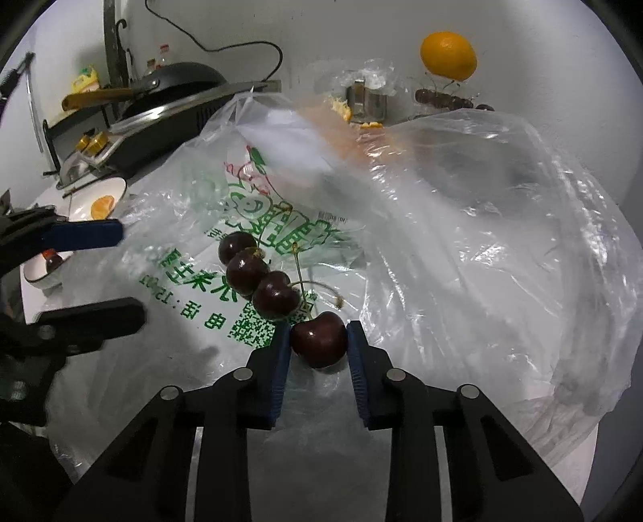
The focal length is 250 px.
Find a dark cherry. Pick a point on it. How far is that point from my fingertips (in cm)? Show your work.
Where the fingertips would meet: at (320, 330), depth ≈ 12.9 cm
Dark cherry: at (320, 339), depth ≈ 10.7 cm
Forward = object depth - fingertip depth = 10.7 - 12.9 = -2.2 cm
Right of the fingertips ≈ 0.0 cm
Down from the fingertips ≈ -0.2 cm
Straight-line distance = sqrt(forward^2 + right^2 + down^2) = sqrt((-2.2)^2 + 0.0^2 + (-0.2)^2) = 2.2 cm
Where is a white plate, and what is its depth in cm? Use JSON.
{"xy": [115, 187], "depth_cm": 23.4}
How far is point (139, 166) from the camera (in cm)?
31.7
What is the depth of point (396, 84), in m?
0.361
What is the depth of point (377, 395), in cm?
7.0
